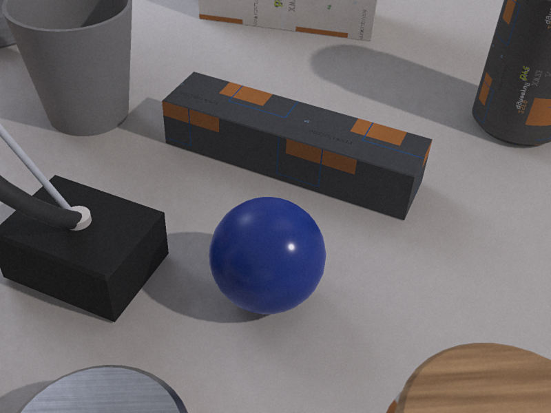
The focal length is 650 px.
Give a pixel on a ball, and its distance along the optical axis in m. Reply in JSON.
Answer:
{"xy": [267, 255], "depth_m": 0.337}

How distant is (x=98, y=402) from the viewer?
0.296m

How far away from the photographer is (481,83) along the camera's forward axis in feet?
1.684

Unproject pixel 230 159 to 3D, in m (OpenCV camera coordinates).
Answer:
(-0.033, -0.035, 0.478)

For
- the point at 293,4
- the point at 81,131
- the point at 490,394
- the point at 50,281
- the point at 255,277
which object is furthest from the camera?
the point at 293,4

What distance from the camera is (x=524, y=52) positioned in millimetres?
462

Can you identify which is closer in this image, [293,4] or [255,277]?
[255,277]

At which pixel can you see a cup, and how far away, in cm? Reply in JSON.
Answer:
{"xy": [76, 59], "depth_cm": 44.6}

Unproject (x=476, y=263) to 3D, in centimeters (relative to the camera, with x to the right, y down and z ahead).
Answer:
(13.0, 3.7, 41.8)

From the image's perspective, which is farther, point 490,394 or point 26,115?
point 26,115

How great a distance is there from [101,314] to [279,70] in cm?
30.1

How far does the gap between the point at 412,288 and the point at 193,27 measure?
0.370m

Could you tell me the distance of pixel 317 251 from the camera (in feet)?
1.154

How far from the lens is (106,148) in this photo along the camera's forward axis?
491 millimetres

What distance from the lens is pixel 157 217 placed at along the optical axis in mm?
382

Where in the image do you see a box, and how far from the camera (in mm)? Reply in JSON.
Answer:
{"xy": [297, 143], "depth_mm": 441}

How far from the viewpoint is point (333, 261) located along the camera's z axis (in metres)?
0.414

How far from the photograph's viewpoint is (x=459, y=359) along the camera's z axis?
203mm

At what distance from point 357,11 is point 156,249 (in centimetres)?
34.0

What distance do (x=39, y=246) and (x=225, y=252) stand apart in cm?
10.6
